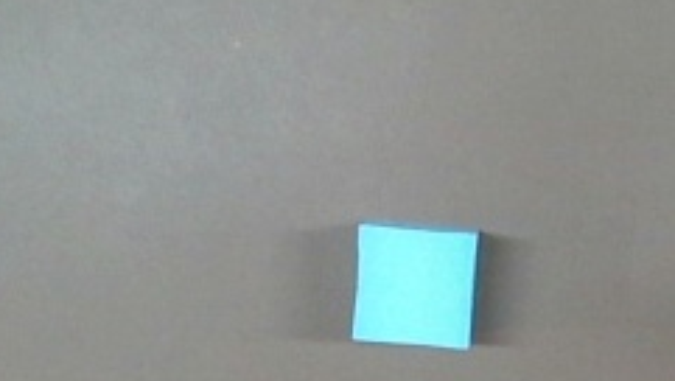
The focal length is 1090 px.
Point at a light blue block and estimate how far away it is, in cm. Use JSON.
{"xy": [418, 273], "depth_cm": 55.9}
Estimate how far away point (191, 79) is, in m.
0.604
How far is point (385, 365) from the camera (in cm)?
62.2
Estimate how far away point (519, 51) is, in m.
0.600
